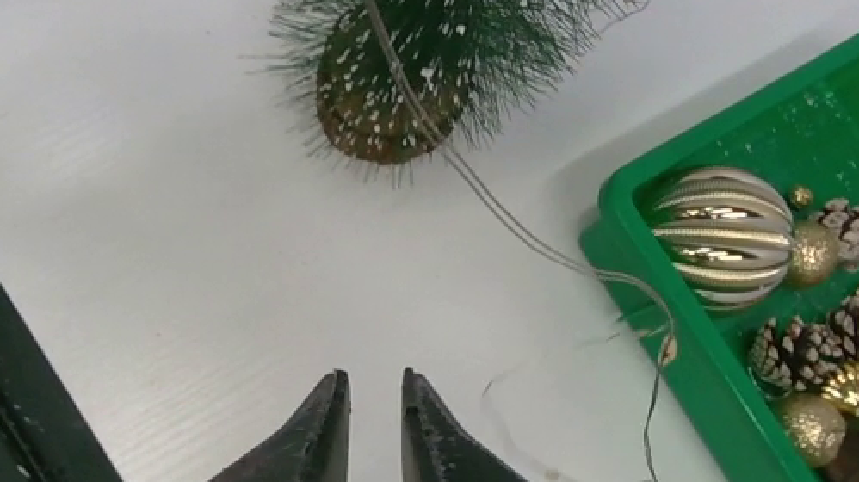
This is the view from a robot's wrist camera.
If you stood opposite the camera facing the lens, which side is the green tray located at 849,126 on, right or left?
left
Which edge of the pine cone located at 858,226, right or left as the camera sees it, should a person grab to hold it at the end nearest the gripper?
left
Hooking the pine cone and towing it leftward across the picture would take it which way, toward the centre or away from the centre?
toward the centre
